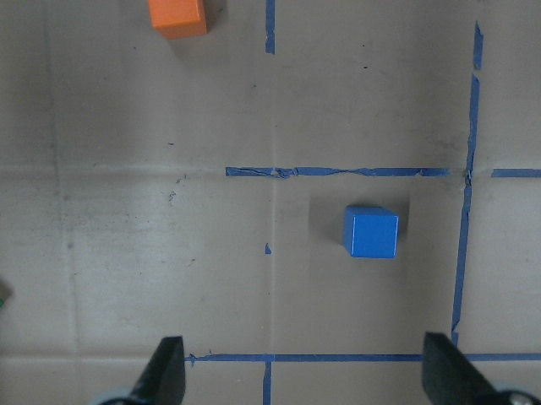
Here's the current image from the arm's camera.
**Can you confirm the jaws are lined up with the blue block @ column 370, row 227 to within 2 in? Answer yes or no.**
No

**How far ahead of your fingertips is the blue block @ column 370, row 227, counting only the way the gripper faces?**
About 26.4 cm

